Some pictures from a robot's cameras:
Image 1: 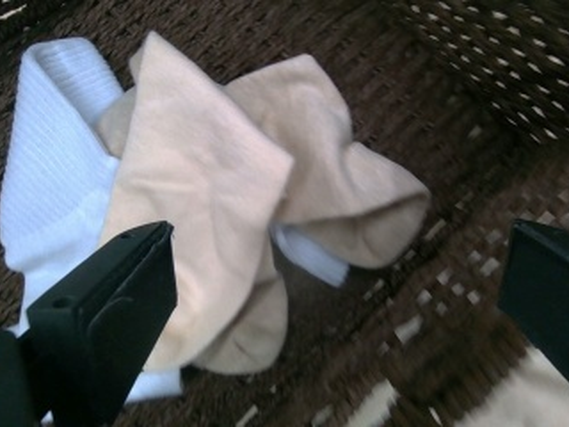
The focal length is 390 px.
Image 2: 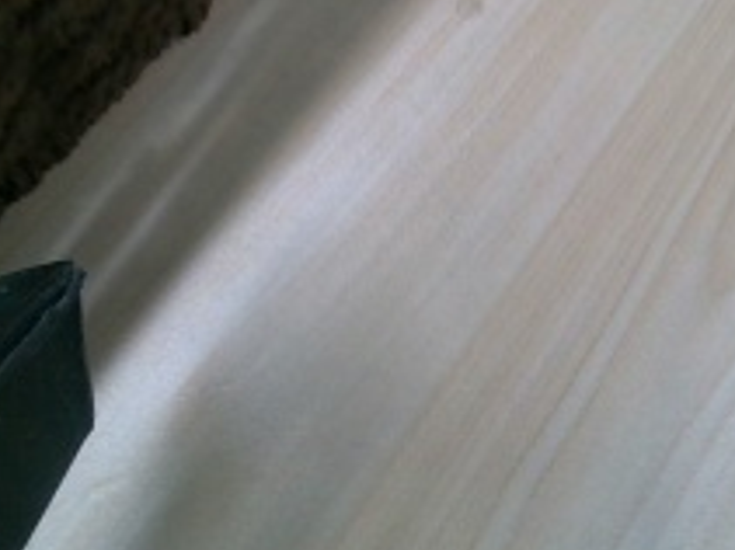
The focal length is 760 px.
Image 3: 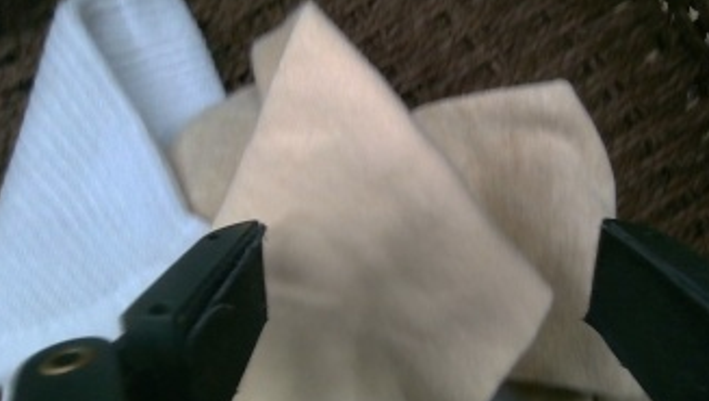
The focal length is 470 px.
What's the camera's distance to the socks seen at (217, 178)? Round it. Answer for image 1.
About 17 cm.

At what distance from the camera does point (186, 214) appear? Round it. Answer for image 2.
About 15 cm.

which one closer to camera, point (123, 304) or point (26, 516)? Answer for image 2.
Point (26, 516).

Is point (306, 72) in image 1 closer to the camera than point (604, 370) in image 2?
No.

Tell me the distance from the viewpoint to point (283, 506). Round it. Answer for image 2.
About 14 cm.

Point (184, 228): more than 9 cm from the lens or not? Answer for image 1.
Yes.

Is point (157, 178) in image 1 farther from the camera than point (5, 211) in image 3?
Yes.

